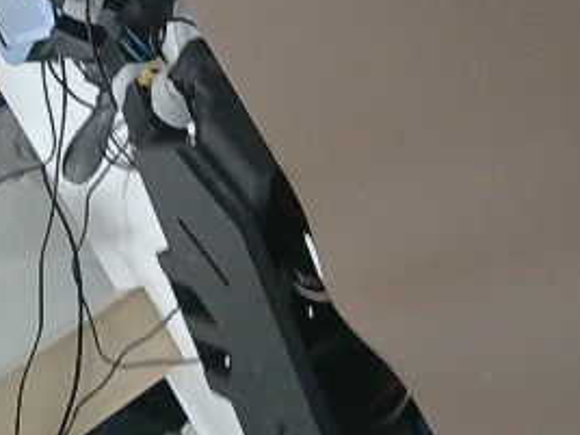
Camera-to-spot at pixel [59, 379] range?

1013 millimetres.

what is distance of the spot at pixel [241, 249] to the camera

514 millimetres.

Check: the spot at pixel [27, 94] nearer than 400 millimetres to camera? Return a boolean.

False

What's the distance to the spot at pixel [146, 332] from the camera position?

1041 millimetres.

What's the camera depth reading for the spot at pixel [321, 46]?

417 millimetres.

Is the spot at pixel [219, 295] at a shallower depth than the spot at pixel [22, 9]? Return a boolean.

True

